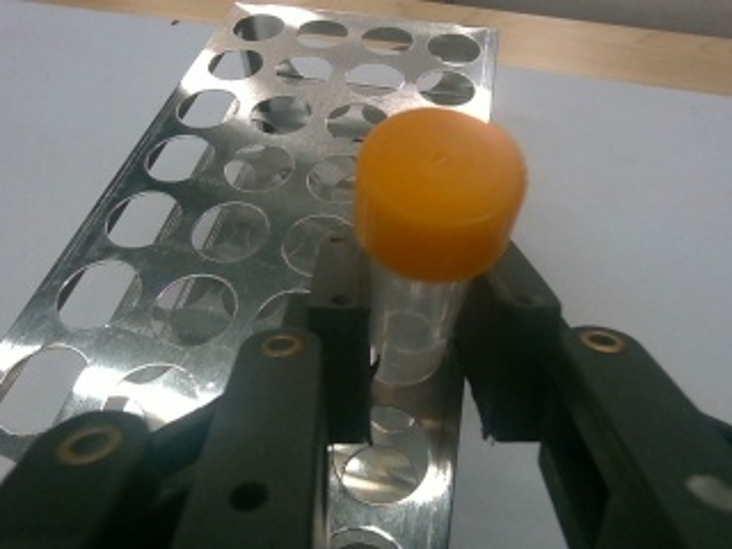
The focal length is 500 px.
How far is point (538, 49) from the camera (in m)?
0.335
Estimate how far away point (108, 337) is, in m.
0.110
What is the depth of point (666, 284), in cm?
20.8
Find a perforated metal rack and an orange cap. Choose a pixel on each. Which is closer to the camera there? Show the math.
Perforated metal rack: pixel (236, 168), depth ~ 14.0 cm
Orange cap: pixel (440, 191), depth ~ 5.7 cm
Depths: 5.7 < 14.0
Closer to the camera: orange cap
